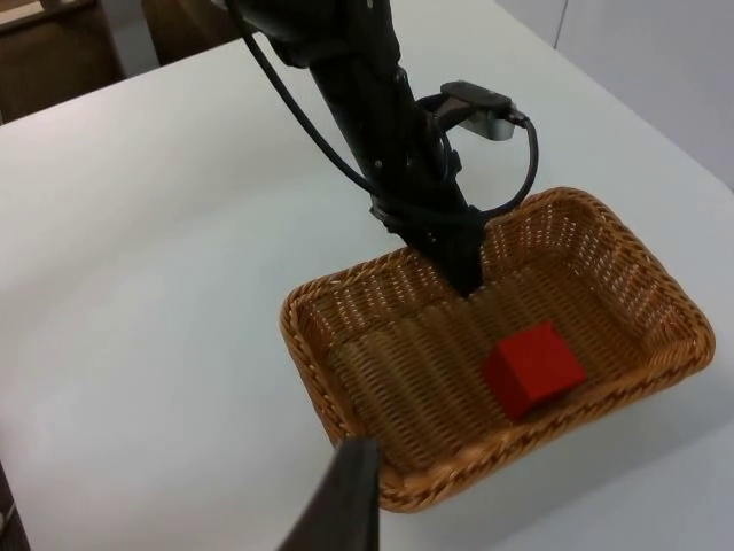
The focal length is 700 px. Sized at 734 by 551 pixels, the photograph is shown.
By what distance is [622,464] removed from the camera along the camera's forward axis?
533 millimetres

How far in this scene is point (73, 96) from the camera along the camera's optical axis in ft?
6.192

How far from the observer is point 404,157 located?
0.474 m

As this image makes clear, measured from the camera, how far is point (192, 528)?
0.503 metres

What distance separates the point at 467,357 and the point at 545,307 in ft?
0.286

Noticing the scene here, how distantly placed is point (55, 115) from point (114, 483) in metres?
0.427

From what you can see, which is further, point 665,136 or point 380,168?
point 665,136

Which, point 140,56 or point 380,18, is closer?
point 380,18

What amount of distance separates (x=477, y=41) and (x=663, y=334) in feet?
1.438

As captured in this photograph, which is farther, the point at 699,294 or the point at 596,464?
the point at 699,294

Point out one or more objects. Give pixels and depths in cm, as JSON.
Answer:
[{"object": "basket", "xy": [413, 487], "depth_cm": 47.1}, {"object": "red cube", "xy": [531, 369], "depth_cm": 50.4}]

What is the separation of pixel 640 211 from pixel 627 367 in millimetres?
186

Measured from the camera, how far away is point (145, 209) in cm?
67.5

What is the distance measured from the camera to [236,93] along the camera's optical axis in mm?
772

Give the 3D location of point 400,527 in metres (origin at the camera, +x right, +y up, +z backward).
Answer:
(0.025, -0.167, -0.504)

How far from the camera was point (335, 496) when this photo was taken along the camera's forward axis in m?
0.092

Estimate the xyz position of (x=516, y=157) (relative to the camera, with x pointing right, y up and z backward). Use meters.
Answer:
(0.155, 0.141, -0.719)

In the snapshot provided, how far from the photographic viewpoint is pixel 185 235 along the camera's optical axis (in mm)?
657
